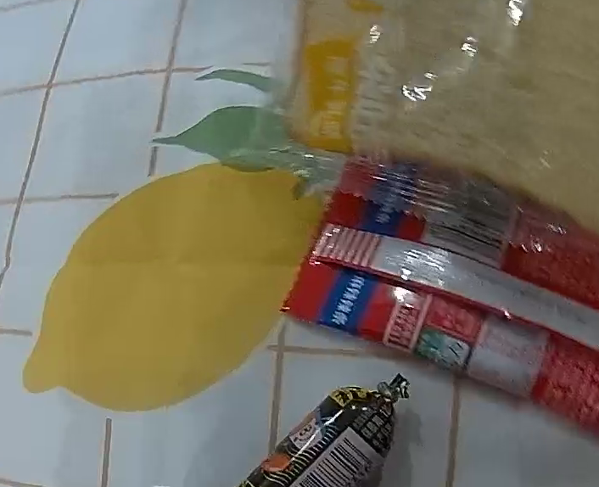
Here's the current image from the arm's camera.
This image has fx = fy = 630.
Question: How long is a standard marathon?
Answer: About 42.2 kilometres

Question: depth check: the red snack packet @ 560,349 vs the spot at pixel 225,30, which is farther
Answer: spot at pixel 225,30

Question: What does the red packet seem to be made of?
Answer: It seems to be made of thin, shiny plastic film.

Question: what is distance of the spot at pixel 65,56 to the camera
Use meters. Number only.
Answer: 0.229

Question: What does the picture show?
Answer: Several packaged items, including a shiny red packet and a black wrapped tube, lie on a white gridded surface printed with a big yellow lemon.

